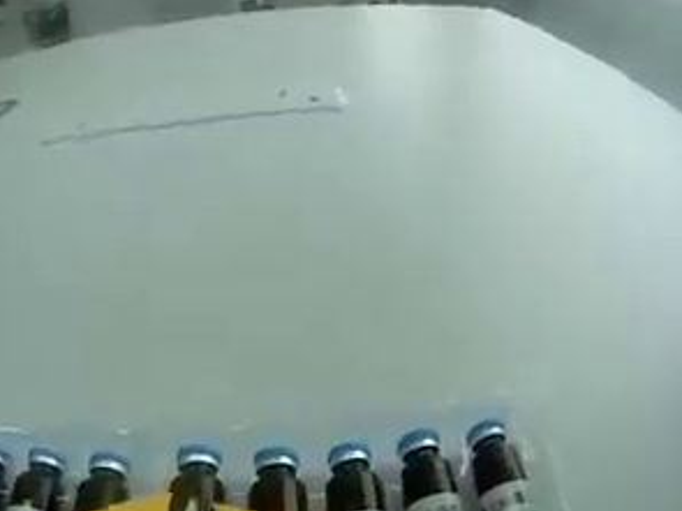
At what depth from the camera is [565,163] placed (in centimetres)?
35.8

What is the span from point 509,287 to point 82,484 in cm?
21.2

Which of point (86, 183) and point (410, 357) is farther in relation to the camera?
point (86, 183)

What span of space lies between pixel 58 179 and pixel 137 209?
103mm

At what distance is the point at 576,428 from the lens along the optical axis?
0.581 ft

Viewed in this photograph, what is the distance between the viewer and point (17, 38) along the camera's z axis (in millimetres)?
3303

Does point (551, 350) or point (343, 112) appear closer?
point (551, 350)

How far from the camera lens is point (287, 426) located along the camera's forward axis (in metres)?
0.179

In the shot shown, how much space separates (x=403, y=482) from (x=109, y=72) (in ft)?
2.116

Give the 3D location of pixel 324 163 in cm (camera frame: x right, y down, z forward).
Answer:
(-1.0, -6.5, 34.6)

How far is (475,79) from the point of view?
51.0 centimetres

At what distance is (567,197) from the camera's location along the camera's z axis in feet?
1.036

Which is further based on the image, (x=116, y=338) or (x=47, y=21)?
(x=47, y=21)

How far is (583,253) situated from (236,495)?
0.753 feet

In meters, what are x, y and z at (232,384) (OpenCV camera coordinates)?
(-0.043, 0.053, 0.193)

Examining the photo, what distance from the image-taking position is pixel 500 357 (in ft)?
0.683

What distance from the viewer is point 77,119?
449mm
